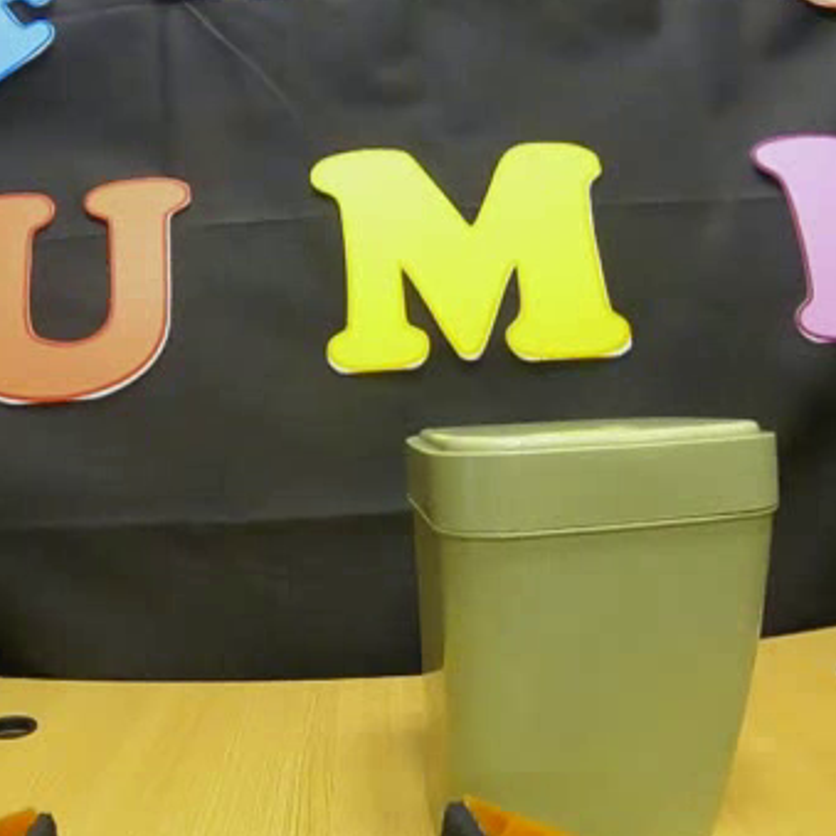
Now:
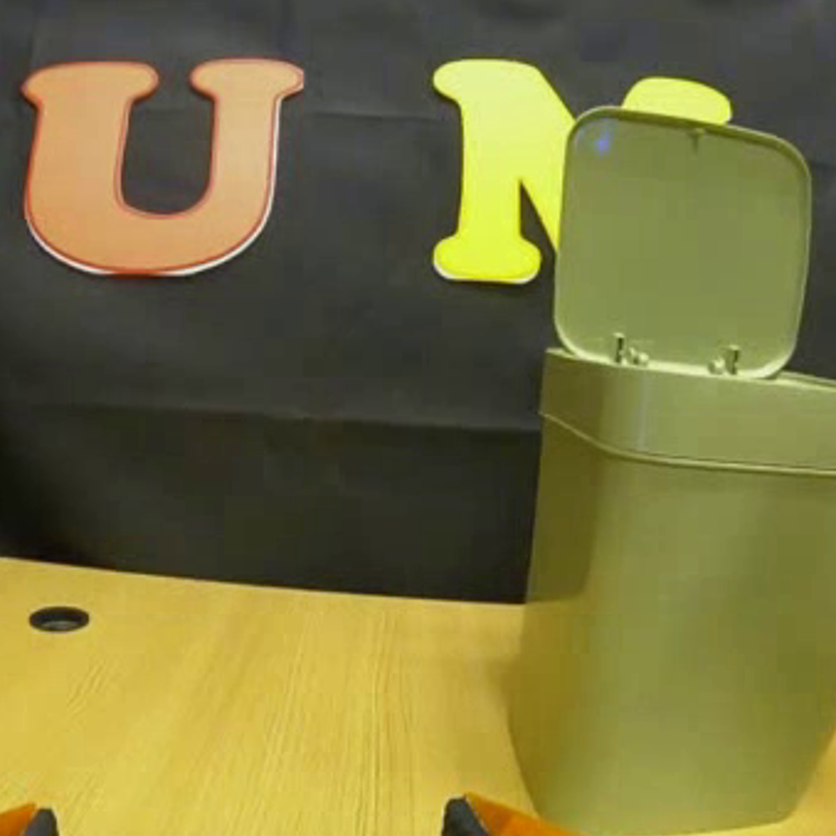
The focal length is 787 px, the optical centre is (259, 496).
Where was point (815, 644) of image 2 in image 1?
[692, 682]
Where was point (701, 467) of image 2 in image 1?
[539, 535]
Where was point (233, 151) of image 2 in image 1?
[130, 272]
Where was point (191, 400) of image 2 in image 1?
[115, 511]
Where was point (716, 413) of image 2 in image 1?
[551, 479]
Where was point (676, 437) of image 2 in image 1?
[514, 509]
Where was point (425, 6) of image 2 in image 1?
[297, 102]
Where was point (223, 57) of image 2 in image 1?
[112, 180]
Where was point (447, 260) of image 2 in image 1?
[340, 354]
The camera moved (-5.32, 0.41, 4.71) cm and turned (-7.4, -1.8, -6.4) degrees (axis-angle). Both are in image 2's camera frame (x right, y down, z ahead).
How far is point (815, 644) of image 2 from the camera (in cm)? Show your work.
Match in image 1: (692, 682)
Lens distortion: too large to triangulate
Estimated depth ≈ 30.7 cm
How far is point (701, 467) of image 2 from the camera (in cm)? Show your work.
Match in image 1: (539, 535)
Lens distortion: too large to triangulate
Estimated depth ≈ 29.9 cm
